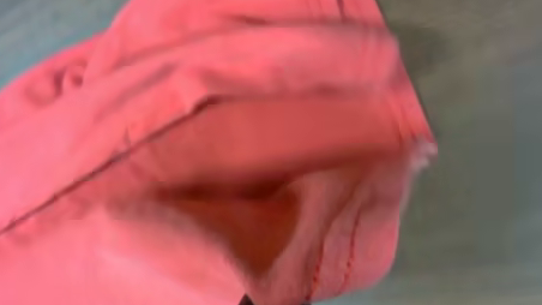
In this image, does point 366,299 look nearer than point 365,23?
No

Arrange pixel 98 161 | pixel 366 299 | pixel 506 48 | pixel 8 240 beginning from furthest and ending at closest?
pixel 8 240 → pixel 98 161 → pixel 366 299 → pixel 506 48

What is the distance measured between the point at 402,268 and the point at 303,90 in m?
0.11

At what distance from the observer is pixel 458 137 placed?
19.4 cm

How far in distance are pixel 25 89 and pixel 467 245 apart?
29.2cm

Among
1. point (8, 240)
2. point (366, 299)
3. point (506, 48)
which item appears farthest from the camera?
point (8, 240)

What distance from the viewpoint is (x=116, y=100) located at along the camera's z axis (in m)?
0.24

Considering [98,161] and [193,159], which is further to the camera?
[98,161]

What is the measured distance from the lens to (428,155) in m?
0.20

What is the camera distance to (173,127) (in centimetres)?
22.8

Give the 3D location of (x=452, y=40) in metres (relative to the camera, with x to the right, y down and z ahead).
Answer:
(0.090, -0.055, 0.190)

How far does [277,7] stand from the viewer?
210 millimetres

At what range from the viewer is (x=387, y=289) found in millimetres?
216

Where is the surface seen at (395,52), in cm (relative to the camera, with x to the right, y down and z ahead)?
(6.2, -4.9, 19.2)

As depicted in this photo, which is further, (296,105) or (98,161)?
(98,161)

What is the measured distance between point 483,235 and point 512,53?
3.59 inches

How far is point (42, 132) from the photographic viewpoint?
264 millimetres

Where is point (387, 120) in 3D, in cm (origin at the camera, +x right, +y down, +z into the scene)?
(5.8, -1.6, 19.2)

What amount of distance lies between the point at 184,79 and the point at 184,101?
0.039 feet

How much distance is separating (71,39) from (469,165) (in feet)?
0.85

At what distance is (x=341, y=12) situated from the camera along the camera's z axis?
0.20 m

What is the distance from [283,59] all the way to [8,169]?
21.6 cm

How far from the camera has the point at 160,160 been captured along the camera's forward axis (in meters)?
0.23
